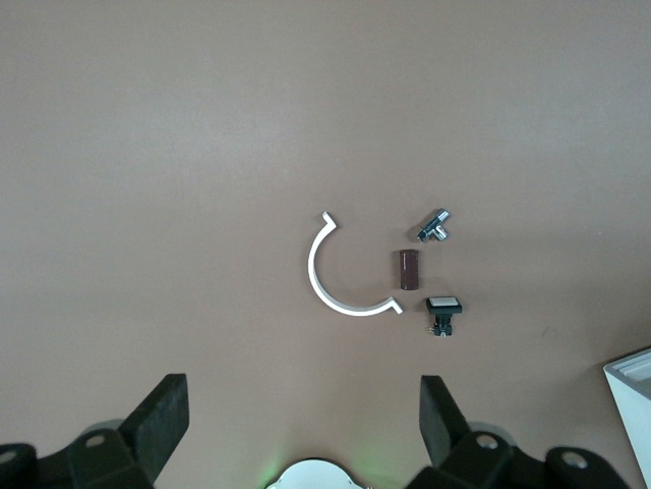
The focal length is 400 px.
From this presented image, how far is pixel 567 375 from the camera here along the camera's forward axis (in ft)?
2.16

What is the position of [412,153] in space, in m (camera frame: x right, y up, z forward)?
(0.129, 0.147, 0.606)

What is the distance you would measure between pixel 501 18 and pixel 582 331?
0.50 metres

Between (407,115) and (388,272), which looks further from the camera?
(388,272)

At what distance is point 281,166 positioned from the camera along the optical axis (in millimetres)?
619

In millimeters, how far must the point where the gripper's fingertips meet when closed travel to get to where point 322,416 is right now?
576

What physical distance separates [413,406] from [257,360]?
11.07 inches

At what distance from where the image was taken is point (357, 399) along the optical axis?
2.239 feet

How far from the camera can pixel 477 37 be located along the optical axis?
572 millimetres

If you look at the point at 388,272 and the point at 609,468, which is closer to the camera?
the point at 609,468

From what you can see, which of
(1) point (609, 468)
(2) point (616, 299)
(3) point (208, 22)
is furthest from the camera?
(2) point (616, 299)

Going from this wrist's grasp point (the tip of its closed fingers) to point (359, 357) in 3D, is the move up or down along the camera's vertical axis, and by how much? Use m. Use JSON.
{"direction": "down", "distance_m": 0.121}

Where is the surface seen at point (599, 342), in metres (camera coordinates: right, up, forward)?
(0.447, -0.155, 0.645)

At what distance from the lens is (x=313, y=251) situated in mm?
619

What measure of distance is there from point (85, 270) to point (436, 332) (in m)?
0.60

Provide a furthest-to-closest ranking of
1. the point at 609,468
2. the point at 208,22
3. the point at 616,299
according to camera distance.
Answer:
the point at 616,299, the point at 208,22, the point at 609,468

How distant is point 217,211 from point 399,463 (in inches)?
21.36

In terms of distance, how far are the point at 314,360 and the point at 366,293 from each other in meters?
0.15

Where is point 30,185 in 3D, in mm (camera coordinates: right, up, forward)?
(-491, 103, 642)

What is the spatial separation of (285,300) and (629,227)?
0.56 meters

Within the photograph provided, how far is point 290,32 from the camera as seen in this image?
1.913 ft

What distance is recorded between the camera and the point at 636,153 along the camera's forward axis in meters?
0.59

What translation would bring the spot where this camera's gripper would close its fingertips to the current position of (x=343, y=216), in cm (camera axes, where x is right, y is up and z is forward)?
(3.3, 11.4, 46.4)

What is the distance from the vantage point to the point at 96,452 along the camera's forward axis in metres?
0.10

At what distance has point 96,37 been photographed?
0.60 meters

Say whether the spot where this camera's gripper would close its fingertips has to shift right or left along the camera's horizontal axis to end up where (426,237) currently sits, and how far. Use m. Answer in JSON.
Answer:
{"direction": "right", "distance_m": 0.162}

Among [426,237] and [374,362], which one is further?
[374,362]
